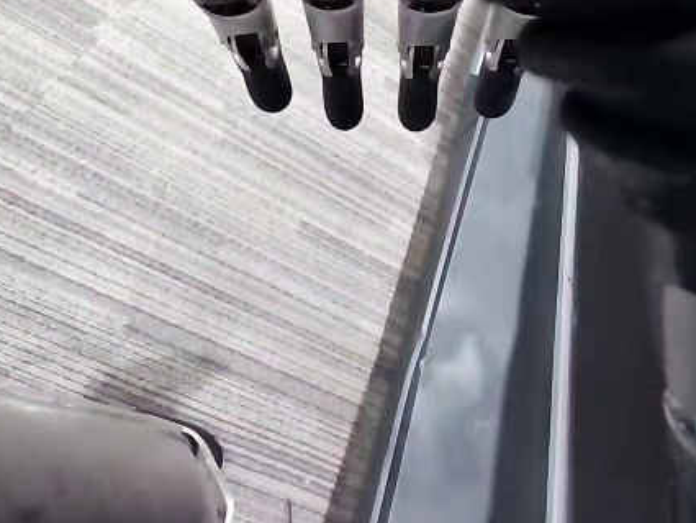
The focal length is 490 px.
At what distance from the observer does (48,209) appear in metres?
0.513

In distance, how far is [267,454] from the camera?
0.502 m

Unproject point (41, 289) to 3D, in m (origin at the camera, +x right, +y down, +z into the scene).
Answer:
(-0.275, 0.024, 0.488)

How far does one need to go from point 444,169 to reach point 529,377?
34.4 cm

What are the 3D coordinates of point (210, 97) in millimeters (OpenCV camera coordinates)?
(-165, -201, 620)

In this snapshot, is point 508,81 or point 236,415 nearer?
point 508,81

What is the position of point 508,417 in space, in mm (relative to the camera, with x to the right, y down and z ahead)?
(154, 148, 464)

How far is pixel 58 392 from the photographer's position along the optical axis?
46.5 centimetres

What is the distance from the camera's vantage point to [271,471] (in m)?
0.498

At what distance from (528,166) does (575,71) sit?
57.4 centimetres

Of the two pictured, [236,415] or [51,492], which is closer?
[51,492]

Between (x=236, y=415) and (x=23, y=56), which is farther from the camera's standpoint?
(x=23, y=56)

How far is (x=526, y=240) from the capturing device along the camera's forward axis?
54.9 cm

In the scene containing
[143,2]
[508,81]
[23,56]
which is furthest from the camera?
[143,2]

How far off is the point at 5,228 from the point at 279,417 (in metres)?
0.310

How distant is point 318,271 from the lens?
589mm

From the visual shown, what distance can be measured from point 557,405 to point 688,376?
0.434 meters

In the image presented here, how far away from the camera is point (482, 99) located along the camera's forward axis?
0.161 metres

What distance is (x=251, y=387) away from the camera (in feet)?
1.703

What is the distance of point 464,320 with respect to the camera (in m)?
0.487

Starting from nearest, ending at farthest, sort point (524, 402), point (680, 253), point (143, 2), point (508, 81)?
point (680, 253)
point (508, 81)
point (524, 402)
point (143, 2)

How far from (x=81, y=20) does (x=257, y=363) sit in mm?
441

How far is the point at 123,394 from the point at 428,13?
457mm
